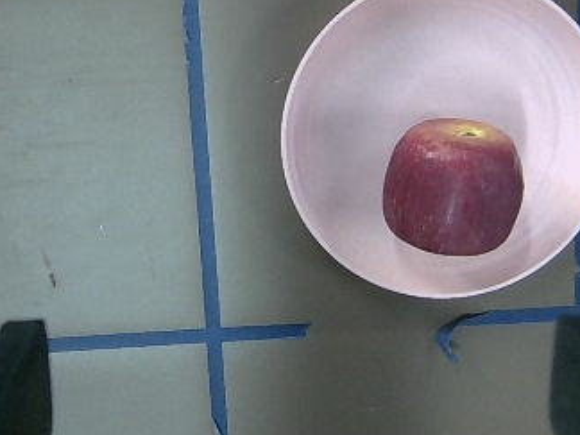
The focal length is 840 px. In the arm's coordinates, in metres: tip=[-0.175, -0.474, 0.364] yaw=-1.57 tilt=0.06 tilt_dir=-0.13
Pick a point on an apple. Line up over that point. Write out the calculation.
Apple: at (452, 183)
Spot straight below the gripper: (266, 113)
Gap right in the picture ≈ 0.097 m
Gap up in the picture ≈ -0.030 m
Picture right, in the arm's axes = (cos(yaw), sin(yaw)) = (cos(-1.57), sin(-1.57)) = (0.001, -1.000)
Picture up, in the arm's axes = (-sin(yaw), cos(yaw)) = (1.000, 0.001)
Move = gap right · picture right + gap up · picture up = 0.097 · (0.001, -1.000) + (-0.030) · (1.000, 0.001) = (-0.030, -0.097) m
Goal = tip + move = (-0.175, -0.474) + (-0.030, -0.097) = (-0.205, -0.571) m
Distance to move = √((-0.030)² + (-0.097)²) = 0.102 m
Lined up before moving (within 0.02 m)? 0.102 ≥ 0.02, so no
